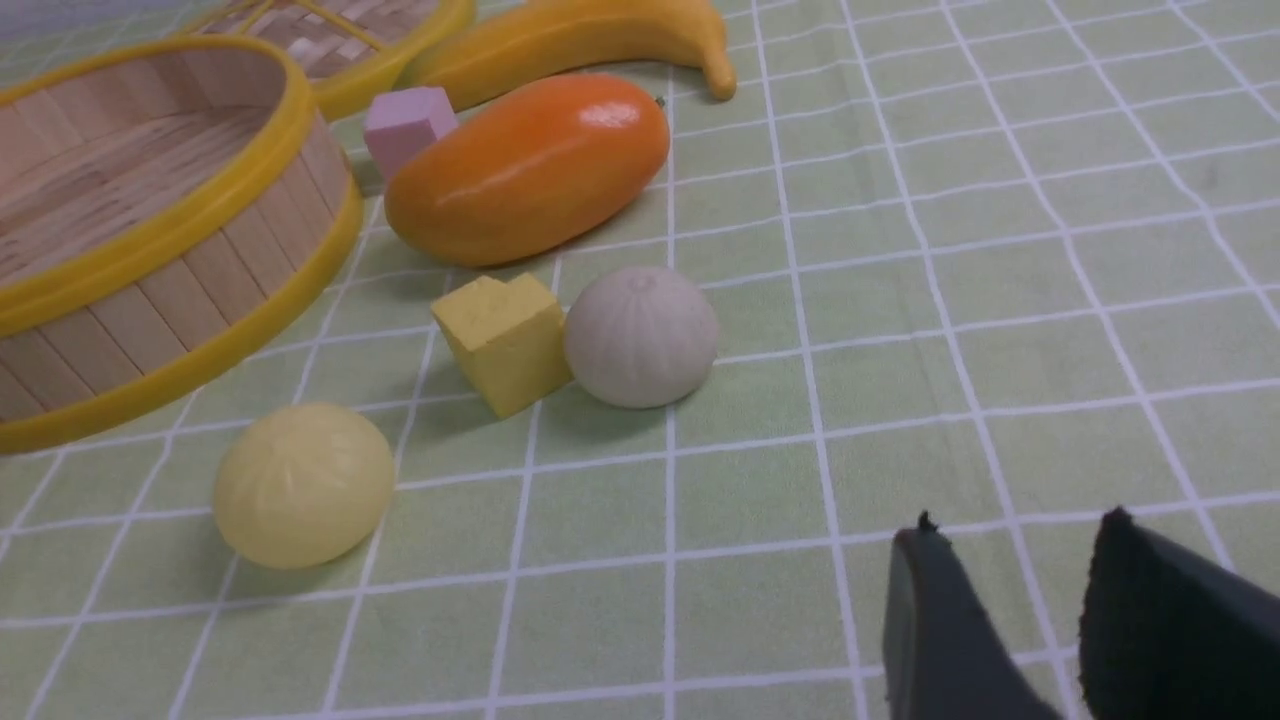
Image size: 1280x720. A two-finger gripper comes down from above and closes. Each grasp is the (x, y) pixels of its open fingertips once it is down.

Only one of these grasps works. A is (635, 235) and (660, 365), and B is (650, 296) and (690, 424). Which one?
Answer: B

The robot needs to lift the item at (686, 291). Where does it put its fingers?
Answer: [[555, 443], [732, 287]]

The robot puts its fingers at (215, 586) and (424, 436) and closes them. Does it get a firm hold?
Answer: Yes

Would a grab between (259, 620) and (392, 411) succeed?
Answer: Yes

